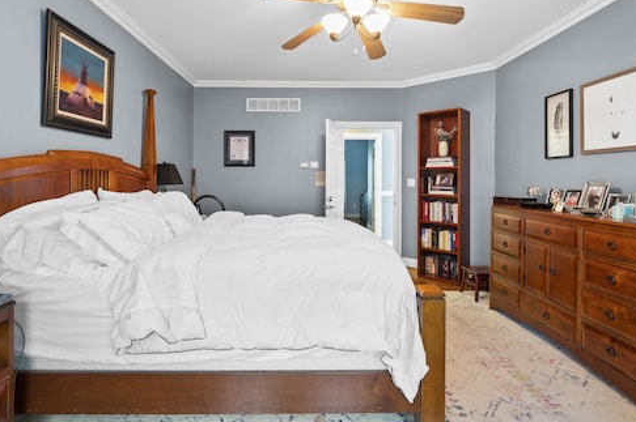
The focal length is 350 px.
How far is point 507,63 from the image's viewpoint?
4.02 m

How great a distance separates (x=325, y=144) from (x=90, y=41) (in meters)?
3.12

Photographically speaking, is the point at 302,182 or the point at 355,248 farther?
the point at 302,182

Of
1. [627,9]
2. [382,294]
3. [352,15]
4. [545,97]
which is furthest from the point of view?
[545,97]

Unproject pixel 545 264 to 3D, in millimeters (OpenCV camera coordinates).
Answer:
(1696, 390, 2774)

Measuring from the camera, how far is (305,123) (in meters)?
4.94

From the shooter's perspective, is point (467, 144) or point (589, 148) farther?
point (467, 144)

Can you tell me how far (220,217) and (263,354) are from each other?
169cm

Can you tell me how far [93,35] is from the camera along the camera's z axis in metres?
2.48

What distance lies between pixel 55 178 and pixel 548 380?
331cm

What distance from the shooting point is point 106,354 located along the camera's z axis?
5.03 ft

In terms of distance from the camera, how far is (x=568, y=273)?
8.32 ft

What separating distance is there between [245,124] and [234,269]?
3.68 m

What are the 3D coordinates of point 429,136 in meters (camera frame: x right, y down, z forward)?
(1.51, -1.04, 4.82)

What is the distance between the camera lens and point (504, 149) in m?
4.16

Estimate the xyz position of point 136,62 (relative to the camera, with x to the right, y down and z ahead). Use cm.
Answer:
(-172, -142, 312)

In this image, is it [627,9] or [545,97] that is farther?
[545,97]

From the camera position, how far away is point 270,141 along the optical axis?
4929 mm

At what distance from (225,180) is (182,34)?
2.13m

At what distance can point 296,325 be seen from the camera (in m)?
1.57

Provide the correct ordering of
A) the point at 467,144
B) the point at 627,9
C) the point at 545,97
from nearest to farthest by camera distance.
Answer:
the point at 627,9
the point at 545,97
the point at 467,144

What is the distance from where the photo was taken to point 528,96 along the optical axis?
12.2 ft

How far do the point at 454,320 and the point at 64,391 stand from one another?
9.45 ft
